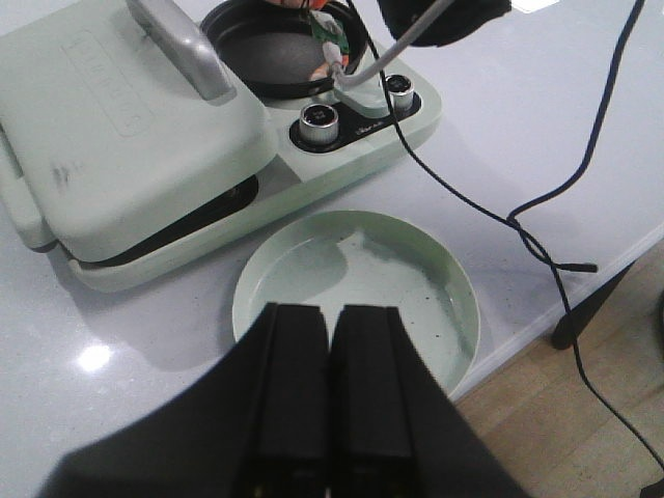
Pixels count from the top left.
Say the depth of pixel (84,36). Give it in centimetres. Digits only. 42.2
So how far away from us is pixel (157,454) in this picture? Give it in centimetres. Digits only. 6.6
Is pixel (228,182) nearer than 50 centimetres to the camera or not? Yes
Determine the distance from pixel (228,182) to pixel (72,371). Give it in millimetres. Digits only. 174
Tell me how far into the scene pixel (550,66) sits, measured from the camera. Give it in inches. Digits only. 24.1
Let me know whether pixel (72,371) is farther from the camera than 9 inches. Yes
